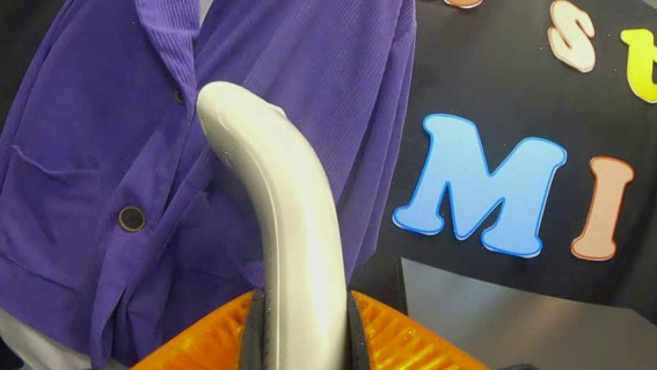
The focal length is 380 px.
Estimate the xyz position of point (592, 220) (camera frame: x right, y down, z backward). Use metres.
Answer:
(0.645, 0.129, -0.768)

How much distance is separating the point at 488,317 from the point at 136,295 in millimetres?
410

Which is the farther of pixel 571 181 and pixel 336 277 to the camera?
pixel 571 181

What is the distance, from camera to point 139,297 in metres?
0.270

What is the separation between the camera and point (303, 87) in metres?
0.282

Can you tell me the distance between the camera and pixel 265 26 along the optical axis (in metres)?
0.274

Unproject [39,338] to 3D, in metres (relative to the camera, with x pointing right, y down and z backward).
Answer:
(-0.319, 0.221, -0.308)

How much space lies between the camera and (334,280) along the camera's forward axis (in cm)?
13.1

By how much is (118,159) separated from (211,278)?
13.9 centimetres

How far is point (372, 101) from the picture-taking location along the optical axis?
0.969ft

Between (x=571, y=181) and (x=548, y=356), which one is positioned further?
(x=571, y=181)

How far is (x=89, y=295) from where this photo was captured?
28.5 cm

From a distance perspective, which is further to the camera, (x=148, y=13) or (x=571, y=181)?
(x=571, y=181)

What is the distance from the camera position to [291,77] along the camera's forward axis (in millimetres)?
280

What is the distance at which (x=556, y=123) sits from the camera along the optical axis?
78.8 centimetres

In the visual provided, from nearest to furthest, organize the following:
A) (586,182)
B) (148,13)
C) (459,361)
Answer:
(459,361), (148,13), (586,182)

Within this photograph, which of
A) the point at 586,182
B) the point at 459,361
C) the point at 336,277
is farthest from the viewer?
the point at 586,182

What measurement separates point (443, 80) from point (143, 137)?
0.721 m

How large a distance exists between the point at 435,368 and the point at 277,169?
0.098 m

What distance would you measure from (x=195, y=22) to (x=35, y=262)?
12.57 inches

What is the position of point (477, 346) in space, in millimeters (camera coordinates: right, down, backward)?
(161, 205, -356)

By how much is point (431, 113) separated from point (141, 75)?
675 millimetres

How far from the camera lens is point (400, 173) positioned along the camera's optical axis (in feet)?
2.682
